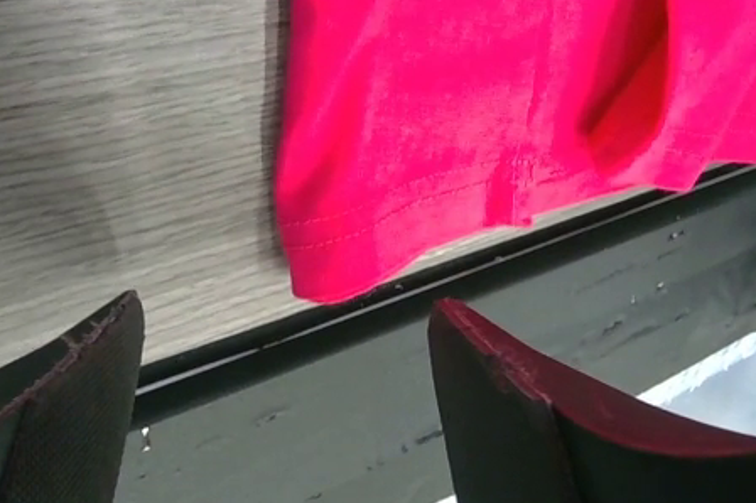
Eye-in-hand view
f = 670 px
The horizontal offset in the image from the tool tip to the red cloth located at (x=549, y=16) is 7.1 cm to the right.
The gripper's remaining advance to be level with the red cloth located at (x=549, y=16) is 7.9 cm.
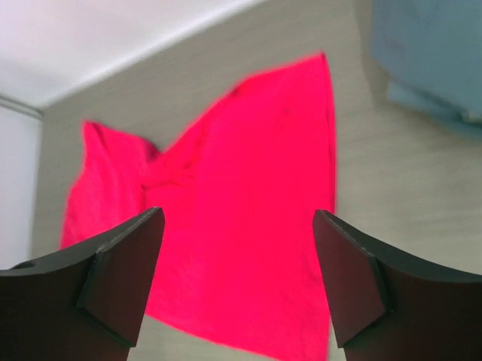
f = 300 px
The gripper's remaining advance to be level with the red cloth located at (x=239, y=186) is 21.0 cm.
